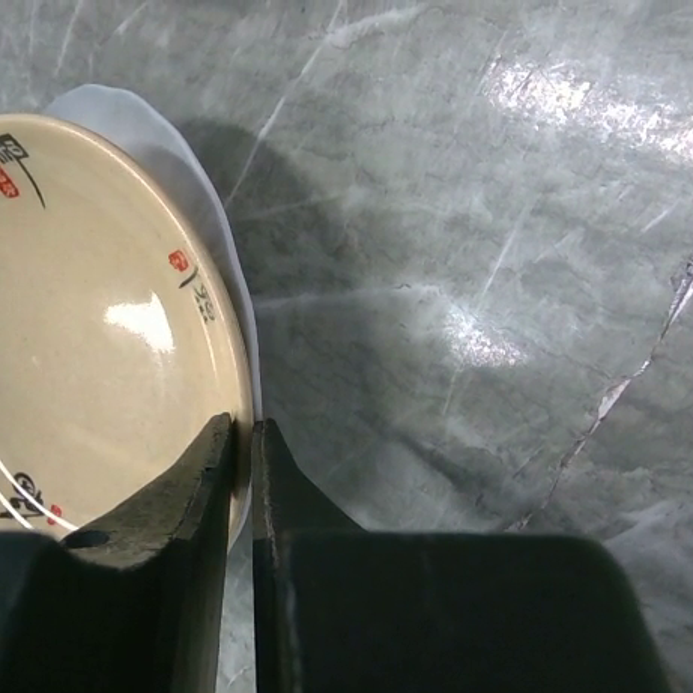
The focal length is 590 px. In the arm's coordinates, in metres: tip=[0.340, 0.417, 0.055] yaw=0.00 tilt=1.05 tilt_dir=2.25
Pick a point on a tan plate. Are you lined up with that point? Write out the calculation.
Tan plate: pixel (99, 352)
Where the gripper would land if lowered vertically: (345, 408)
Gap right in the image ≈ -0.066 m
Gap up in the image ≈ 0.015 m
Image right, in the arm's axes = (cos(yaw), sin(yaw)) = (cos(0.00), sin(0.00)) = (1.000, 0.000)
Image up, in the arm's axes = (-sin(yaw), cos(yaw)) = (0.000, 1.000)
Move = gap right × image right + gap up × image up = -0.066 × (1.000, 0.000) + 0.015 × (0.000, 1.000) = (-0.066, 0.015) m
New position = tip + move = (0.340, 0.417) + (-0.066, 0.015) = (0.274, 0.432) m
Distance to move = √((-0.066)² + 0.015²) = 0.068 m
Lined up (within 0.02 m)? 0.068 ≥ 0.02, so no
